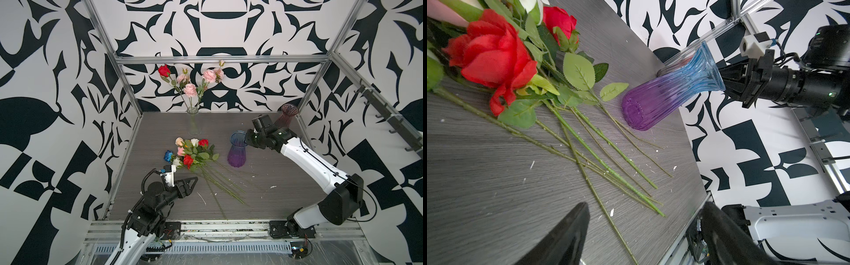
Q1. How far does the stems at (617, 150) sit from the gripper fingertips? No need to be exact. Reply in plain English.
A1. Around 221 mm, I'd say.

